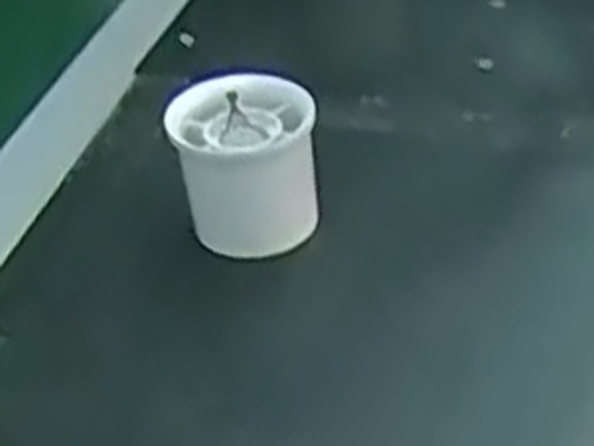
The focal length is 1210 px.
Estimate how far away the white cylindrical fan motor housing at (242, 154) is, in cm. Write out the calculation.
Opposite edges: (242, 72), (241, 259)
True span ≈ 7.5 cm
Span in pixels = √((242 − 241)² + (259 − 72)²) = 187 px
Distance from the camera = focal length × true span ÷ span in pixels = 1210 × 7.5 ÷ 187 = 48.5 cm
